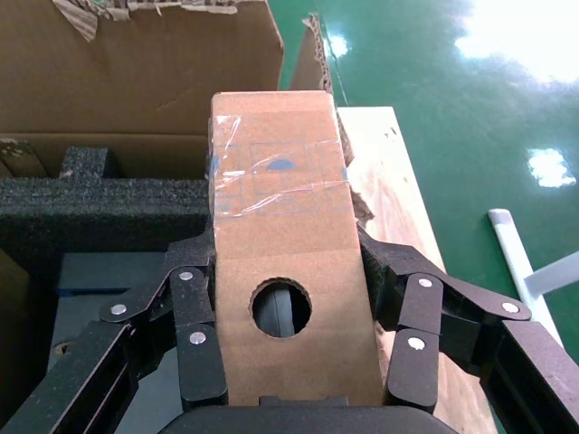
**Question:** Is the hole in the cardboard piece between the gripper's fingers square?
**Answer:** No, it's round.

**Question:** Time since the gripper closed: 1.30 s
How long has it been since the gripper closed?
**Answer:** It has been 1.30 s since the gripper closed.

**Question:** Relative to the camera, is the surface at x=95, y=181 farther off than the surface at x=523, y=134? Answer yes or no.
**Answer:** no

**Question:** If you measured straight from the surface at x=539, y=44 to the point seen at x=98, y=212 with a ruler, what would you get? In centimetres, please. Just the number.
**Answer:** 246

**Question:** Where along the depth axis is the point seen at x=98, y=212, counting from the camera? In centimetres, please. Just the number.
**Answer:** 34

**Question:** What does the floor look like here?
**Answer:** The floor is smooth, shiny and green, with bright light reflecting off it.

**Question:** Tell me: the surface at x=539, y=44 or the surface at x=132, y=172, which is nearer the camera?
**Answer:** surface at x=132, y=172

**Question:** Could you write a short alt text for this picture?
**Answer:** A black robotic gripper holds a taped cardboard piece near an open box with dark padding.

